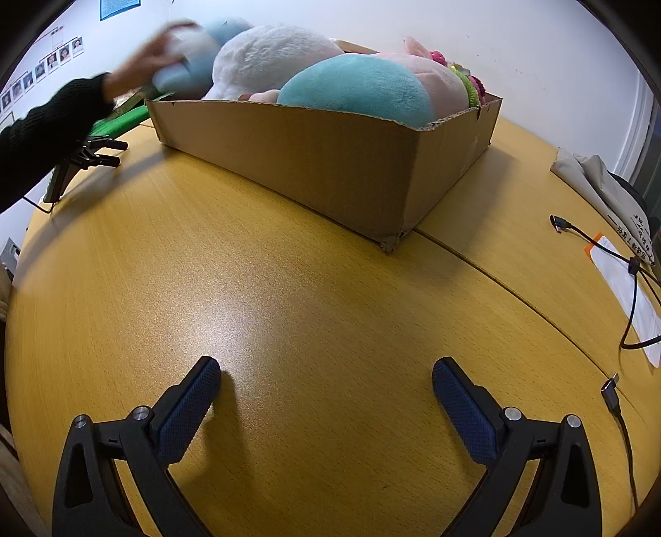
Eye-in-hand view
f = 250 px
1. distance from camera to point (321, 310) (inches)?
Roughly 5.2 inches
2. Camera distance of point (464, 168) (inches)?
Roughly 8.3 inches
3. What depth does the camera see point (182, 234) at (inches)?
Roughly 6.7 inches
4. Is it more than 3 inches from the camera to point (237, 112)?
Yes
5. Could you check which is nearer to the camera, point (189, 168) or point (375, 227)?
Point (375, 227)
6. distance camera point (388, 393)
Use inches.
Roughly 4.2 inches
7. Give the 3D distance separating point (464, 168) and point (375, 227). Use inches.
Roughly 5.8 inches
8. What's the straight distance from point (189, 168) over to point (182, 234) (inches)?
Roughly 5.0 inches
